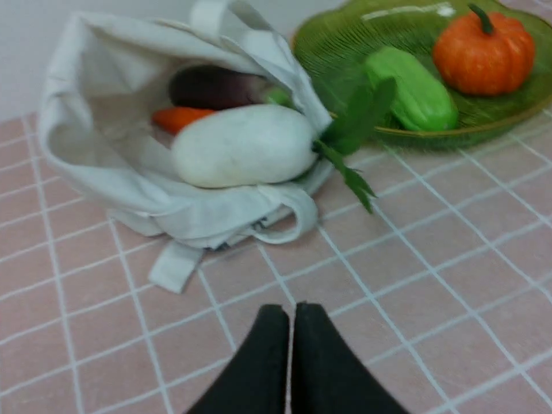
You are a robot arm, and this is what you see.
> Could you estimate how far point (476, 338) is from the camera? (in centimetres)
Around 31.2 centimetres.
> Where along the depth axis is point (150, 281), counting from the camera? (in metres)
Around 0.363 metres.
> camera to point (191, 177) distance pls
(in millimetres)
Around 377 millimetres.
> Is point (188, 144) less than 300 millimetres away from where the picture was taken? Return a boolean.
False
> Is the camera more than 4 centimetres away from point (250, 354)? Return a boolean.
True
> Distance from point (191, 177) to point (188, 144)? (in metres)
Around 0.024 metres.
